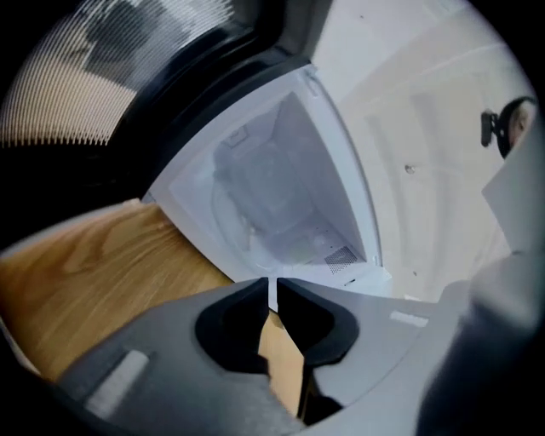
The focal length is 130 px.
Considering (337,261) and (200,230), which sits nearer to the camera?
(200,230)

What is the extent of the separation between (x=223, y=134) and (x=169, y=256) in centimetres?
15.2

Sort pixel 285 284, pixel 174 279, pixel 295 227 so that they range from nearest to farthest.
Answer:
1. pixel 285 284
2. pixel 174 279
3. pixel 295 227

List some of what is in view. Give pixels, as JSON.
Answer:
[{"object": "clear glass turntable plate", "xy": [232, 223]}]

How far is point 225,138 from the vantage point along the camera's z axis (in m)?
0.12

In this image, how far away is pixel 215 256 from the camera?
0.16 metres

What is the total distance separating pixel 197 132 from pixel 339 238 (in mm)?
310

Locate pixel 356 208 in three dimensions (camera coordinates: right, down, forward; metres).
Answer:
(0.115, -0.010, 0.158)

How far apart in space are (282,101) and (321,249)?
288mm

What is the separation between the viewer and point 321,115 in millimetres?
109

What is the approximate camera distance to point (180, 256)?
5.51 inches

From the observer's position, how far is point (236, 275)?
0.18 m

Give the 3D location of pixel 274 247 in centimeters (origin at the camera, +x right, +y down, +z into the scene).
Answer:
(0.6, 9.3, 36.5)

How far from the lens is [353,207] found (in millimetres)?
157

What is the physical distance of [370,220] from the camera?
166 mm

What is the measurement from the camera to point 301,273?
0.27 metres

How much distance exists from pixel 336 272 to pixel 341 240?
74 millimetres

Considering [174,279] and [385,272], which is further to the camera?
[385,272]
